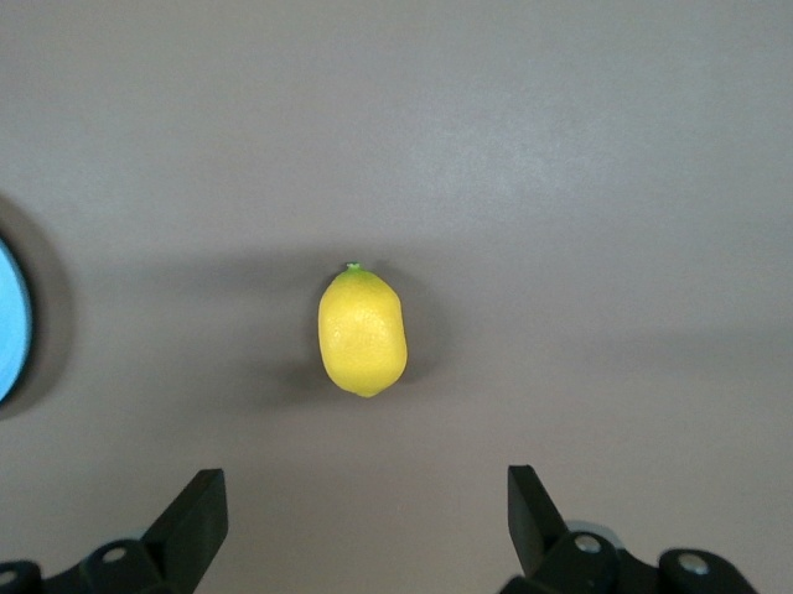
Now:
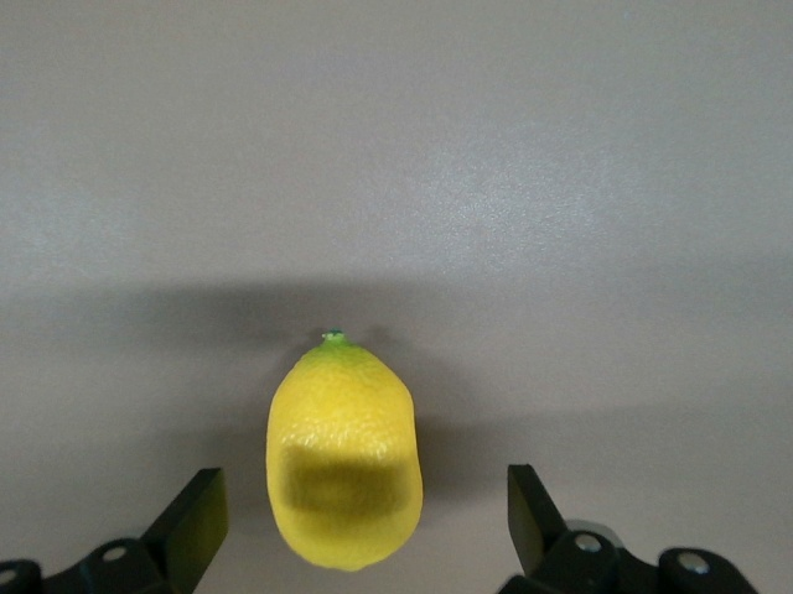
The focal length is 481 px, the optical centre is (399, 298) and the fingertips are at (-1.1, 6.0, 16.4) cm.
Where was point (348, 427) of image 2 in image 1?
[363, 312]
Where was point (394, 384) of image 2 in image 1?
[388, 290]
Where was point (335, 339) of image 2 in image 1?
[354, 267]
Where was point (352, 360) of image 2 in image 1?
[364, 278]
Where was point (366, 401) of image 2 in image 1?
[372, 299]
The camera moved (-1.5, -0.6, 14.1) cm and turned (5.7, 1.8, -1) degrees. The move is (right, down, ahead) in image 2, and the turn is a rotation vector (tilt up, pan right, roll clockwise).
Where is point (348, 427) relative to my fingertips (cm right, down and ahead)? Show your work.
In image 1: (363, 312)
Lens distortion: small
With the camera's turn undone = (363, 312) rotated by (-5.7, -1.8, 1) degrees = (347, 360)
Disparity in y = 360 - 427 = -67 px
Pixels from centre = 360 - 298 = 62 px
Depth = (focal length * move down - pixels from centre * move ahead) / disparity = (481 * (-0.6) - 62 * 14.1) / (-67) = (-288.6 - 874.2) / (-67) = -1162.8 / (-67) = 17.4 cm
Right of the camera = (x - centre x) * depth / focal length = (348 - 399) * 17.4 / 481 = -1.8 cm
Down from the camera = (y - centre y) * depth / focal length = (427 - 298) * 17.4 / 481 = 4.7 cm
From the fingertips = (right, down, depth) - fingertips = (-1.8, 4.7, 17.4) - (-1.1, 6.0, 16.4) = (-0.7, -1.3, 1.0) cm
Is that point where the fingertips would close? maybe
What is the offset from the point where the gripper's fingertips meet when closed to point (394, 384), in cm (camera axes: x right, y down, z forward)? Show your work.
In image 1: (388, 290)
Lens distortion: small
With the camera's turn undone = (388, 290) rotated by (-5.7, -1.8, 1) degrees = (373, 338)
Disparity in y = 338 - 384 = -46 px
Pixels from centre = 338 - 298 = 40 px
Depth = (focal length * move down - pixels from centre * move ahead) / disparity = (481 * (-0.6) - 40 * 14.1) / (-46) = (-288.6 - 564) / (-46) = -852.6 / (-46) = 18.5 cm
Right of the camera = (x - centre x) * depth / focal length = (394 - 399) * 18.5 / 481 = -0.2 cm
Down from the camera = (y - centre y) * depth / focal length = (384 - 298) * 18.5 / 481 = 3.3 cm
From the fingertips = (right, down, depth) - fingertips = (-0.2, 3.3, 18.5) - (-1.1, 6.0, 16.4) = (0.9, -2.7, 2.1) cm
Is that point where the fingertips would close? no
